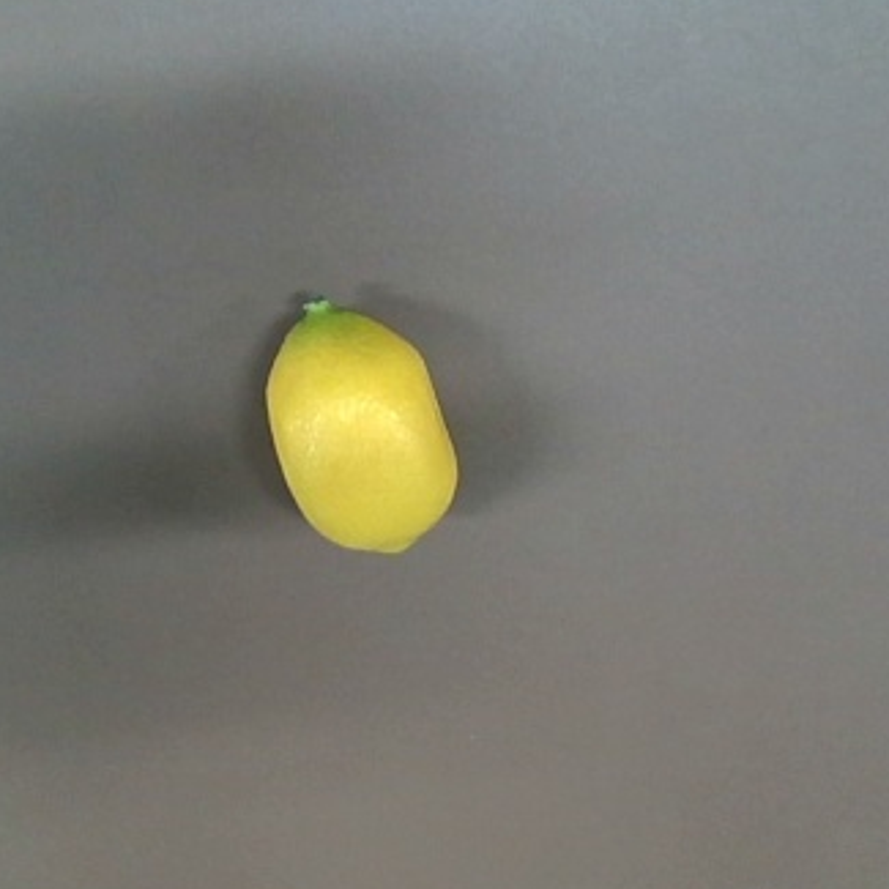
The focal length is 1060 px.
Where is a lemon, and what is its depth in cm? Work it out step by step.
Position in the image: (356, 428)
Endpoints: (316, 303), (399, 552)
Apparent span = sqrt((399 - 316)**2 + (552 - 303)**2) = 262 px
Physical span ~ 9.1 cm
Distance from the camera = focal length * physical span / apparent span = 1060 * 9.1 / 262 = 36.8 cm
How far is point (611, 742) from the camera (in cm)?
47.2
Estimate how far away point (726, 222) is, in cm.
37.4
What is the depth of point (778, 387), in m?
0.401
